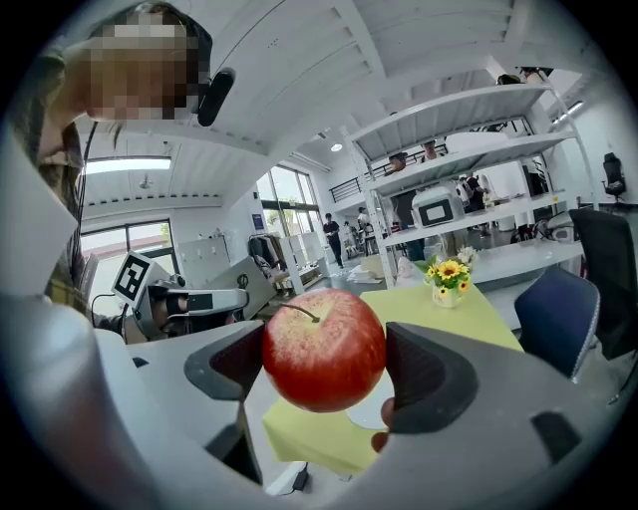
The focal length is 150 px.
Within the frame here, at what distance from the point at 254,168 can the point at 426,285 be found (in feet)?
9.76

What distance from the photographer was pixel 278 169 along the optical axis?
529.6cm

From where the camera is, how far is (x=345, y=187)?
7003 mm

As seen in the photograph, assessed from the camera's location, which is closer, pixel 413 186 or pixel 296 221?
pixel 413 186

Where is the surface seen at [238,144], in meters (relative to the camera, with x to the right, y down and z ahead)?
(-1.170, -1.481, 1.674)

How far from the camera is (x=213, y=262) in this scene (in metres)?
2.54

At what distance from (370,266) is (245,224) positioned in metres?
3.28

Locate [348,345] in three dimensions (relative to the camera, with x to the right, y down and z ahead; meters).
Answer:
(0.012, 0.043, 0.062)

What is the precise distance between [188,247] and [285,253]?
184.1cm

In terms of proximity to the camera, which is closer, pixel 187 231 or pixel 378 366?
pixel 378 366

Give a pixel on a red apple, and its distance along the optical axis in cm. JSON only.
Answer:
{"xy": [323, 350], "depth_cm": 6.1}

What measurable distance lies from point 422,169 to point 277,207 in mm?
4820

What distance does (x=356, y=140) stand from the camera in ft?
3.41

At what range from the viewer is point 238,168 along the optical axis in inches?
95.98

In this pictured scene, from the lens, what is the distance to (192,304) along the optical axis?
145mm

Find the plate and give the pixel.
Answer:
[362,415]

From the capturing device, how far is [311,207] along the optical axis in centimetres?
631.7

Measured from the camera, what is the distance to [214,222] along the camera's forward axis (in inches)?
121.72

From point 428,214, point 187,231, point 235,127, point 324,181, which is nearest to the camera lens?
point 428,214
